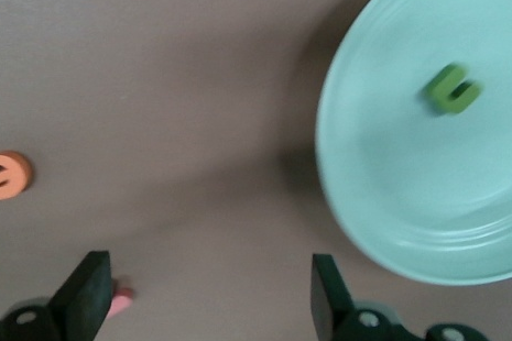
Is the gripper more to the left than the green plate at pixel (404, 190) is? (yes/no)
yes
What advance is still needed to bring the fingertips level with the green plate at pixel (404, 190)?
approximately 90 millimetres
